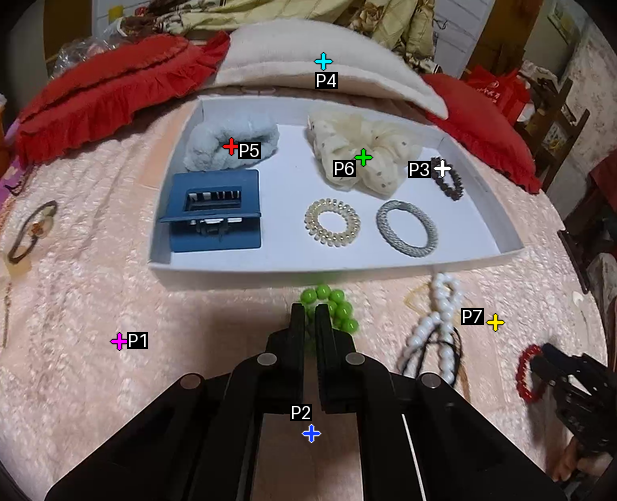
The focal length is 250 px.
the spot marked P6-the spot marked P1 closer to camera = The spot marked P1.
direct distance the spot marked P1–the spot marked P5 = 6.5 inches.
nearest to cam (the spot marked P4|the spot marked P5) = The spot marked P5.
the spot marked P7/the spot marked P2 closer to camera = The spot marked P2.
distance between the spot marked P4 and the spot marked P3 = 8.9 inches.
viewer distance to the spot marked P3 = 11.3 inches.
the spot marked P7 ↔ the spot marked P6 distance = 7.7 inches.
